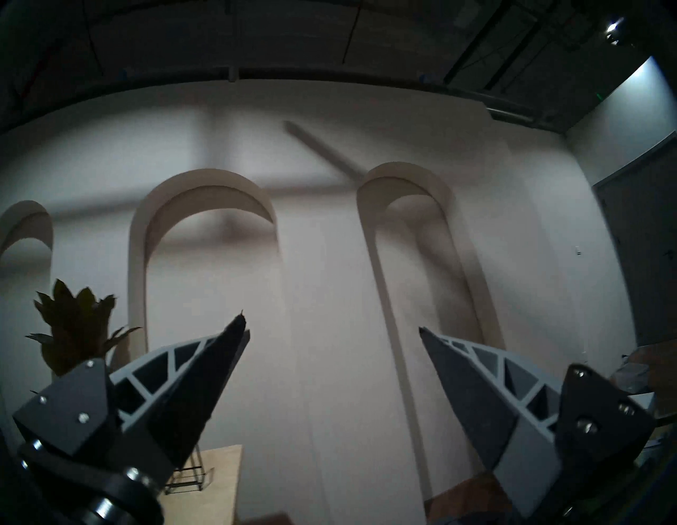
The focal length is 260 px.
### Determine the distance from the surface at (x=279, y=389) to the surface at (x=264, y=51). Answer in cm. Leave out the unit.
408.4

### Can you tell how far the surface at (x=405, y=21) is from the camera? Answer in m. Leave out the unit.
3.367

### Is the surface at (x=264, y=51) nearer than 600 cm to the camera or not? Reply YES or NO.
YES

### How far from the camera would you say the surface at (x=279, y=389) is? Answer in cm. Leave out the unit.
138.5

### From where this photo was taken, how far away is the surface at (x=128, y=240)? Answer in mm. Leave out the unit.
1252

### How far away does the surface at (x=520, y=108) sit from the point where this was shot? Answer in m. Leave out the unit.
2.955

